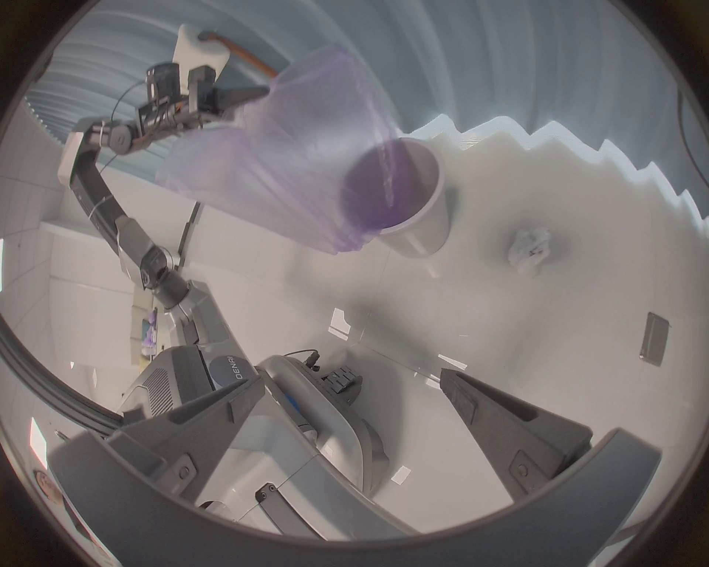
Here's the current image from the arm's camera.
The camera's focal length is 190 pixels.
> Do you think pixel 486,143 or pixel 230,263 is closer to the camera? Answer in a sentence.
Pixel 486,143 is closer to the camera.
> Do you think pixel 271,274 or pixel 210,310 is closer to the camera? Answer in a sentence.
Pixel 210,310 is closer to the camera.
> Do you think pixel 419,281 or pixel 475,348 is closer to the camera? Answer in a sentence.
Pixel 475,348 is closer to the camera.
> how far away is pixel 341,318 from the camera in this shot
Give it in cm. Tell me briefly.
Looks like 62.2cm.
